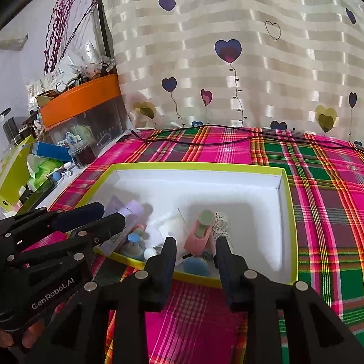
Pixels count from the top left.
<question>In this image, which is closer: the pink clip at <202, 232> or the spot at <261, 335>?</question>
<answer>the spot at <261, 335></answer>
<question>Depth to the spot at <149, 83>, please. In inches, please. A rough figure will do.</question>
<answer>about 16 in</answer>
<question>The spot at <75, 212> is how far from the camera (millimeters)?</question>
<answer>about 142 mm</answer>
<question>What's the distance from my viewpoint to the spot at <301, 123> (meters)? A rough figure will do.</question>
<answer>about 0.36 m</answer>
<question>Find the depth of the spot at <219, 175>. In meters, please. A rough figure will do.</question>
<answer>about 0.24 m</answer>
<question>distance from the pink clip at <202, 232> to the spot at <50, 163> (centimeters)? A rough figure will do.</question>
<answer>about 53 cm</answer>
